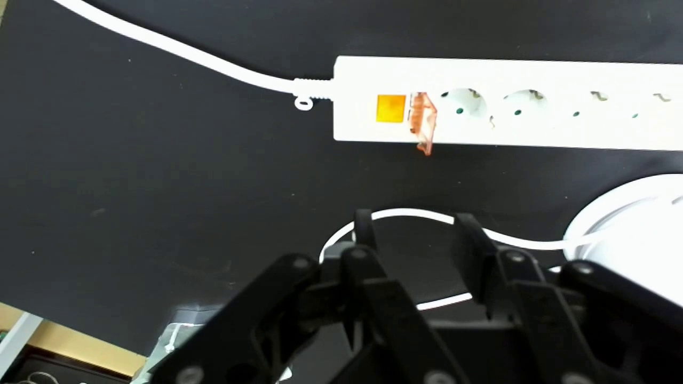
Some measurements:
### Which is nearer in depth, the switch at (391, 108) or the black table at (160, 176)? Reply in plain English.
Of the switch at (391, 108) and the black table at (160, 176), nearest the camera position is the switch.

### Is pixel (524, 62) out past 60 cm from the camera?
No

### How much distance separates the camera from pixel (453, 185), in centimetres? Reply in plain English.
The estimated depth of pixel (453, 185) from the camera is 35.8 cm.

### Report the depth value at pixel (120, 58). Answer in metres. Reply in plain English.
The estimated depth of pixel (120, 58) from the camera is 0.290 m.

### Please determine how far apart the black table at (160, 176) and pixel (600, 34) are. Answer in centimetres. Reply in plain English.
As the crow flies, the black table at (160, 176) to pixel (600, 34) is 36.8 cm.

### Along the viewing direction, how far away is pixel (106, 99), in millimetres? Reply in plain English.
The distance from the camera to pixel (106, 99) is 311 mm.

